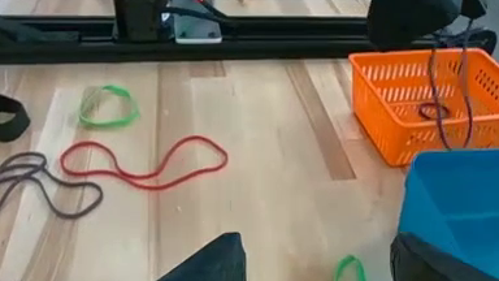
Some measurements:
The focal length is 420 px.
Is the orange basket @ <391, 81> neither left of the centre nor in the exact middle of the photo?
yes

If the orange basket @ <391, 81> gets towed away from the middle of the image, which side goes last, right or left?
left

